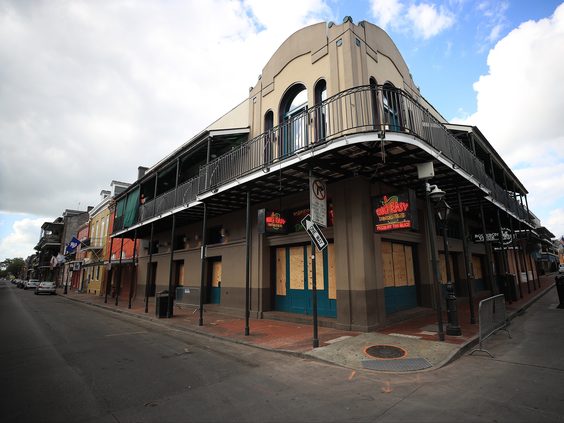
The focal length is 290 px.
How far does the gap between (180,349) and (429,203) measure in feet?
25.4

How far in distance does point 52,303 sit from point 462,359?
80.2 ft

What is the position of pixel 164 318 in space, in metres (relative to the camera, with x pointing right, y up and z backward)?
(-4.94, -4.51, -12.12)

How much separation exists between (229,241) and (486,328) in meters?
10.0

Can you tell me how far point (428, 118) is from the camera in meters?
8.66

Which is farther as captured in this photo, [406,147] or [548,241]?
[548,241]

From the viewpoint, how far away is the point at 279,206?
11.6 metres

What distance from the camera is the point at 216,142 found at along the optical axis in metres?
13.5

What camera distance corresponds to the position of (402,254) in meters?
11.2

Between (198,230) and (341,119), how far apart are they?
38.8 ft

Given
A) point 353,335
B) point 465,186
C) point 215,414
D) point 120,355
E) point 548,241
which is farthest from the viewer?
point 548,241

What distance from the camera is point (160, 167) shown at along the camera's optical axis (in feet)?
53.5

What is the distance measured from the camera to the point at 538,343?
692 cm

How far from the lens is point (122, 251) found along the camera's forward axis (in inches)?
986

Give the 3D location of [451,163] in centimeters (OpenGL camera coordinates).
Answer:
(491, 140, -834)

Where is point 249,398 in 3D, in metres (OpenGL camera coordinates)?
(-0.48, -2.76, -4.25)

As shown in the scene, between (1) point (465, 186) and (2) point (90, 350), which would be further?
(1) point (465, 186)

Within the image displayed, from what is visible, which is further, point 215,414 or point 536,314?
point 536,314

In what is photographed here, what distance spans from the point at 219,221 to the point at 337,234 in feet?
24.3

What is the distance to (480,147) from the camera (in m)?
14.5

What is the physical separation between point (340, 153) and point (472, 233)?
12.9 meters

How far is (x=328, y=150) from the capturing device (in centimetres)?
709

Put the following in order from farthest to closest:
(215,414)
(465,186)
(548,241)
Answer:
(548,241), (465,186), (215,414)
